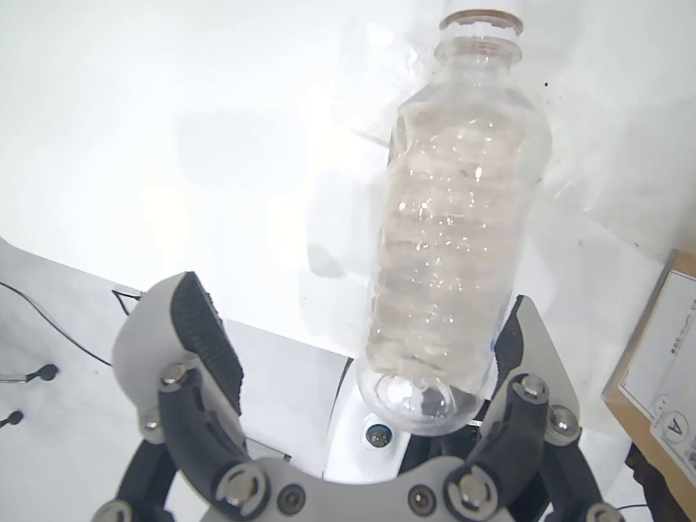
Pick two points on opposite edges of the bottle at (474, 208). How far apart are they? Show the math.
Real span ≈ 5.3 cm
Edges: (387, 187), (524, 220)
Span in the image = √((524 - 387)² + (220 - 187)²) = 141 px
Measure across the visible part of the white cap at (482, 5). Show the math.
Real span ≈ 2.8 cm
Edges: (444, 5), (524, 7)
Span in the image = √((524 - 444)² + (7 - 5)²) = 80 px
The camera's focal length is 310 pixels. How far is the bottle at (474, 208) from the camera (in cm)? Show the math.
Distance from the camera = focal length · real span / span in the image = 310 · 5.3 / 141 = 11.7 cm
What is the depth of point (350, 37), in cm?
14.2
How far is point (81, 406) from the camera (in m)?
1.191
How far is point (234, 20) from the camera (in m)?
0.145
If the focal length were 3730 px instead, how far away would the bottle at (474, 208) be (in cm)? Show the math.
Distance from the camera = focal length · real span / span in the image = 3730 · 5.3 / 141 = 140.2 cm
